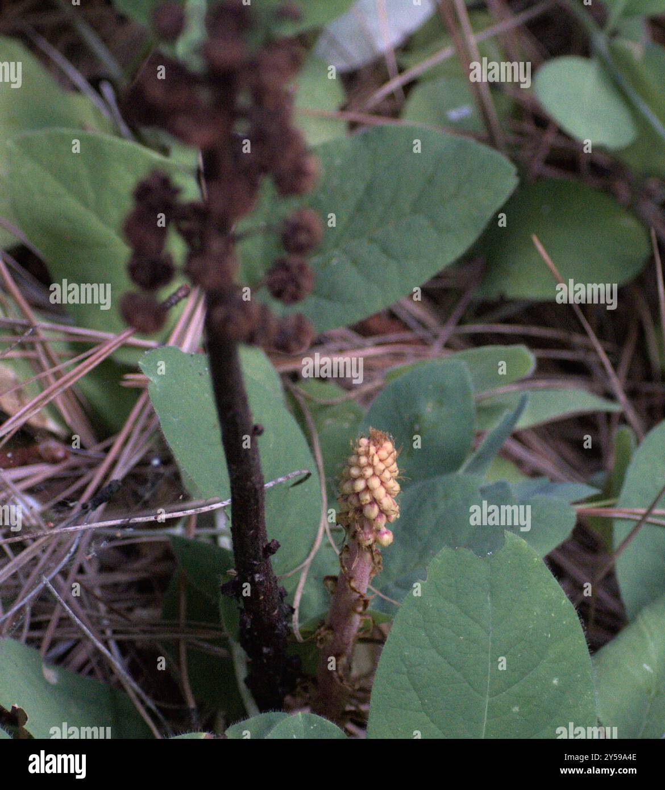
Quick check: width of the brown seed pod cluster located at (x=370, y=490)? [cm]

1.4 cm

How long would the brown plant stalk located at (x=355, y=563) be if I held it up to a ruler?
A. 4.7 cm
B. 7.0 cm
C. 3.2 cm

B. 7.0 cm

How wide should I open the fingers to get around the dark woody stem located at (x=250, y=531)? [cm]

0.7 cm

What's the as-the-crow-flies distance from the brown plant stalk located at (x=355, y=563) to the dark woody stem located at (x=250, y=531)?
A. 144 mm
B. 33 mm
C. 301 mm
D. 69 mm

B. 33 mm

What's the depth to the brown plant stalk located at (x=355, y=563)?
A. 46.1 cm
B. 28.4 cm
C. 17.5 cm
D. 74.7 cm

B. 28.4 cm

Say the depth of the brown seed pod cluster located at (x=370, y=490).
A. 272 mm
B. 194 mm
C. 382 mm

A. 272 mm

